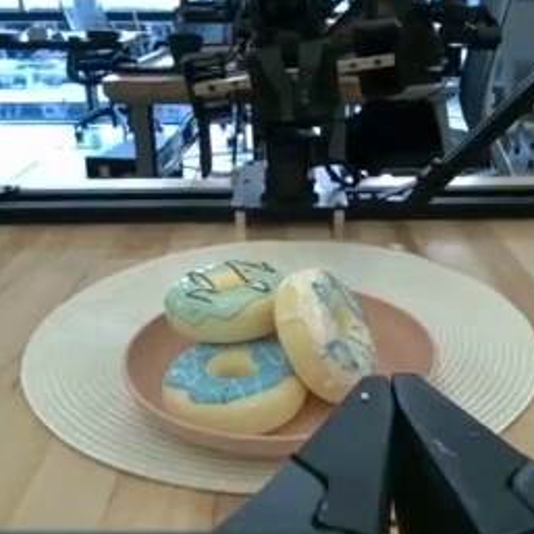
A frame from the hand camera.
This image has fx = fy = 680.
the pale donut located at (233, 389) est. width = 0.077 m
